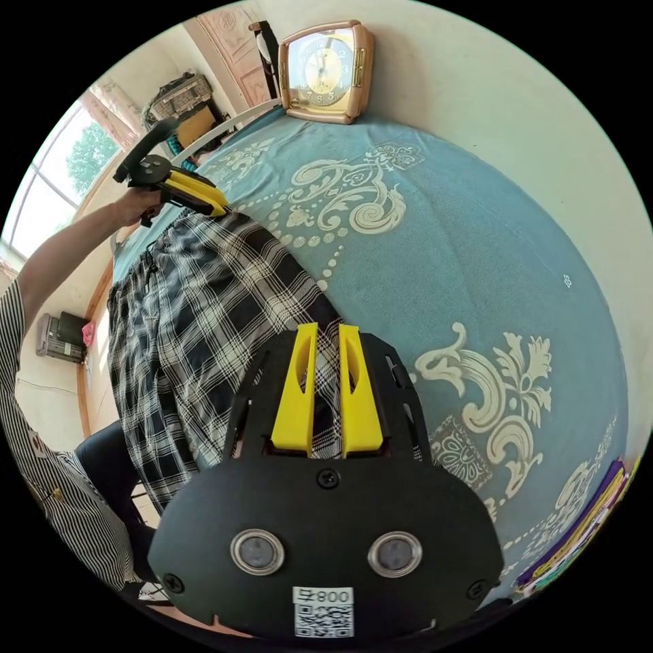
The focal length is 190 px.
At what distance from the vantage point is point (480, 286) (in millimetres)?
155

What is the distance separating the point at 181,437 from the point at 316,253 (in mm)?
280

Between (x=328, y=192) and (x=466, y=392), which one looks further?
(x=328, y=192)

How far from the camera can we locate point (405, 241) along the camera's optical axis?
0.184m

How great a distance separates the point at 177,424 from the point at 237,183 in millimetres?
429

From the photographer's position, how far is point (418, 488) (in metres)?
0.040

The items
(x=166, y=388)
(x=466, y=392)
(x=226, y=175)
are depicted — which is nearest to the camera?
(x=466, y=392)

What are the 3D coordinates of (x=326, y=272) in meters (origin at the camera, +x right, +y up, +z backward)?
(-0.001, 0.062, -0.195)

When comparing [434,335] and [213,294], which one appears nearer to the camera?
[434,335]

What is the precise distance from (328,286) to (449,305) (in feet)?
0.402

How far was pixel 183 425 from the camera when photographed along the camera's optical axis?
0.181 metres

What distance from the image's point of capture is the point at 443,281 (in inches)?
6.52

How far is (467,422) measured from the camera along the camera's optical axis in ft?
0.436

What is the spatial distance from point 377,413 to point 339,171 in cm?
32.5

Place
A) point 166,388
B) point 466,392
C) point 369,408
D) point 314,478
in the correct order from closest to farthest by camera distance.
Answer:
point 314,478 < point 369,408 < point 466,392 < point 166,388

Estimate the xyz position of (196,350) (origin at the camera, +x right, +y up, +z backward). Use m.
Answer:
(-0.162, -0.024, -0.205)

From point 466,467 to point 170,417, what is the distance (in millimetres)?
338

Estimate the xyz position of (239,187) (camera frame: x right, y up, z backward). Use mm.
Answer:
(-169, 276, -282)

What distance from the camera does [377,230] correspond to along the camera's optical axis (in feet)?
0.637

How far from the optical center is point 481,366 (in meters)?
0.140

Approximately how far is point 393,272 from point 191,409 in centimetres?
27.9

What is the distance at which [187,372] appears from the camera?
0.201 m

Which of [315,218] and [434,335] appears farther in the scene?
[315,218]
